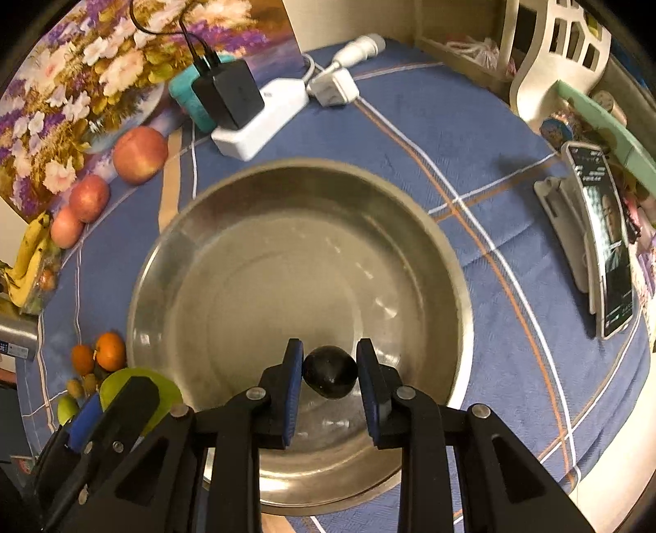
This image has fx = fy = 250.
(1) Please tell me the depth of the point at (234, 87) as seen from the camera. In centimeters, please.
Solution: 15.7
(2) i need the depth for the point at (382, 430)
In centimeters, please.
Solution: 6.6
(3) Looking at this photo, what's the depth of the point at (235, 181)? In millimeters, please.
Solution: 170
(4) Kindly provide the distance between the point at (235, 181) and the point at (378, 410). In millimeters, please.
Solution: 175
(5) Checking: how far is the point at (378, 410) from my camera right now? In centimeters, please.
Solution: 7.3
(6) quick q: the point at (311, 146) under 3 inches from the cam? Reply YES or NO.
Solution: NO
